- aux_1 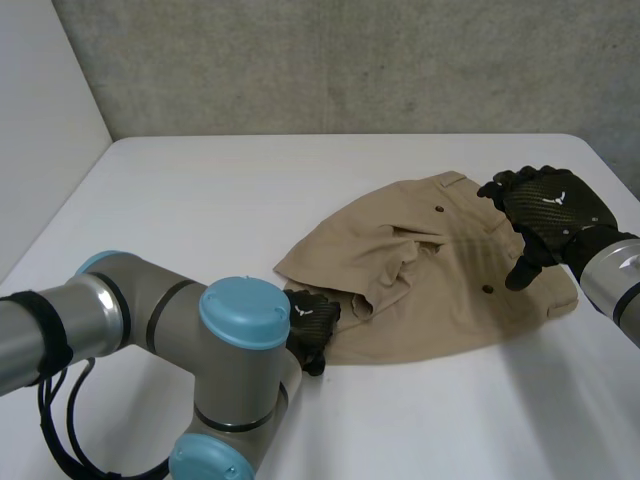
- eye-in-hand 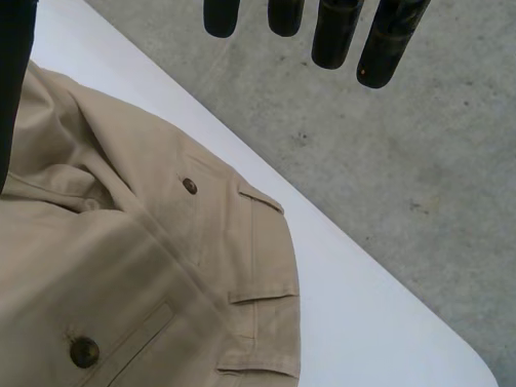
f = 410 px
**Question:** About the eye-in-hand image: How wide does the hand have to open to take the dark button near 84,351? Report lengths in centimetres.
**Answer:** 1.6 cm

